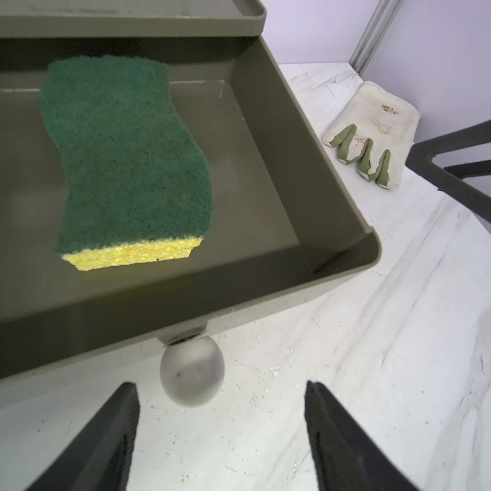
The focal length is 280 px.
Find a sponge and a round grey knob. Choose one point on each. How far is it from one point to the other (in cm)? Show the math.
Sponge: at (137, 213), depth ≈ 12.6 cm
Round grey knob: at (192, 362), depth ≈ 11.5 cm
Offset across the image ≈ 6.4 cm
Depth offset = 12.6 - 11.5 = 1.1 cm
Distance = √(offset across the image² + depth offset²) = √(6.4² + 1.1²) = 6.5 cm
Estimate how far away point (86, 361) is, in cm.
9.4
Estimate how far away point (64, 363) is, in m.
0.09
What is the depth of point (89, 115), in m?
0.14
